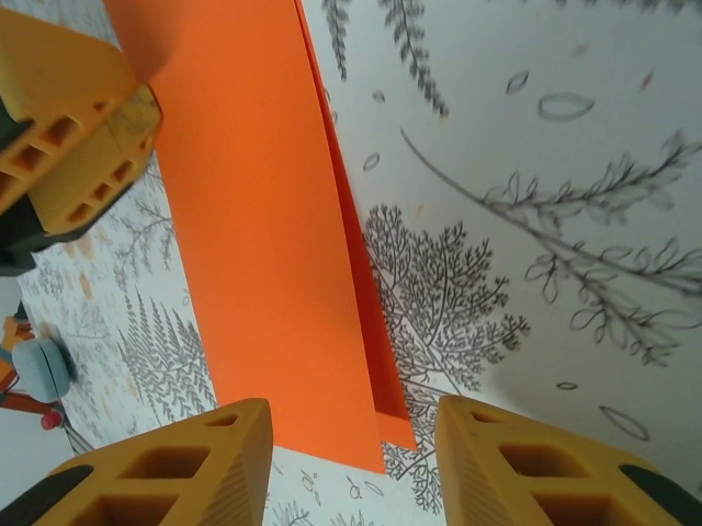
Looking through the gripper camera, what's the vertical distance between the gripper's aim line and the thin bright orange paper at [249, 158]?

42mm up

To get my fingers lined up with the thin bright orange paper, which way and how far do I move sideways?

32mm left

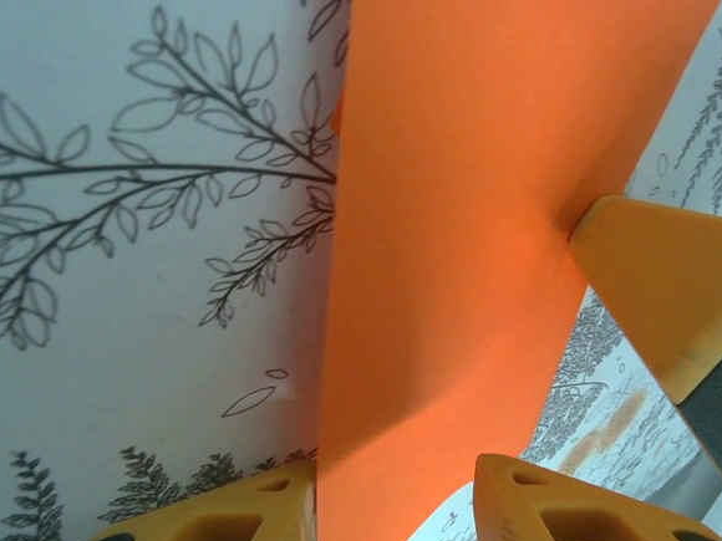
Looking through the gripper camera, what's the vertical distance between the gripper's aim line and the thin bright orange paper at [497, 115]?

64mm up

To get my fingers lined up with the thin bright orange paper, which way and how far do I move sideways?

16mm right

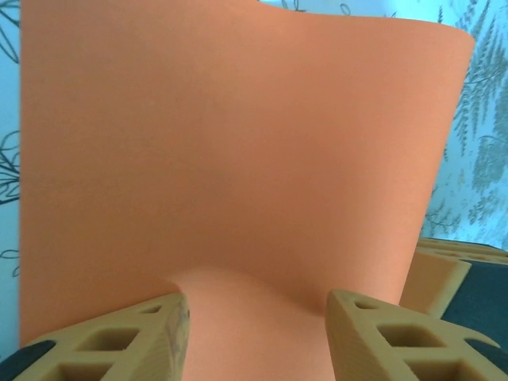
Looking through the gripper camera, what's the vertical distance between the gripper's aim line and the thin bright orange paper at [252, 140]?

45mm up

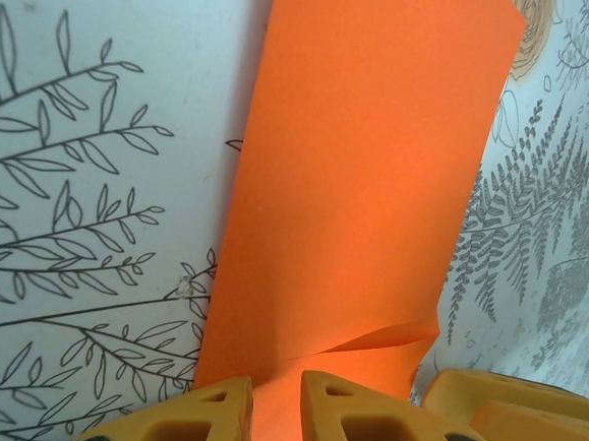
Looking through the gripper camera, what's the vertical distance between the gripper's aim line and the thin bright orange paper at [376, 96]?

63mm up

